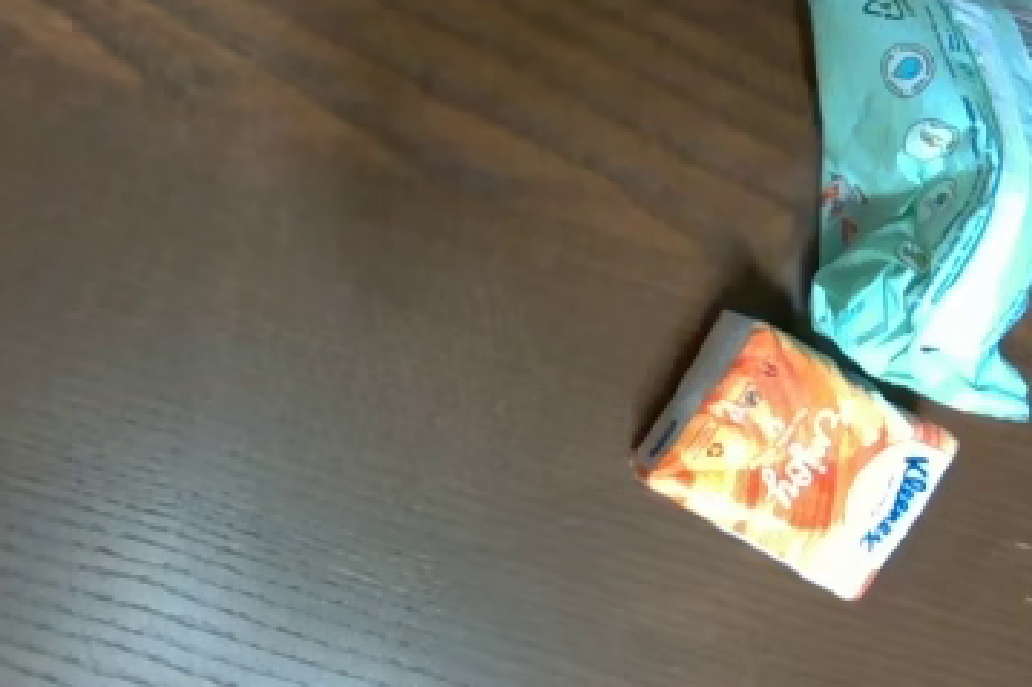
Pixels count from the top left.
Which side of the orange packet near (780, 452) needs a block so the pale teal foil packet near (935, 44) can't slide sideways into it, right or left, from the camera's view? right
Filling the blank in 'the orange packet near (780, 452) is to the ___ of the pale teal foil packet near (935, 44)', which word makes it true, right or left? left
